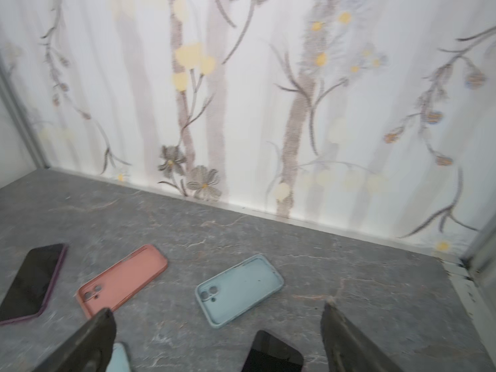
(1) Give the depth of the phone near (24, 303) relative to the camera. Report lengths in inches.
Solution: 14.9 inches
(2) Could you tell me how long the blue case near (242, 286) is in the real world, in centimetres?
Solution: 15.3 centimetres
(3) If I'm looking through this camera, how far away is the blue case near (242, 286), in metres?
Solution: 0.404 metres
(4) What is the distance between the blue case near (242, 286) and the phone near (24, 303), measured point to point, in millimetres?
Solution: 370 millimetres
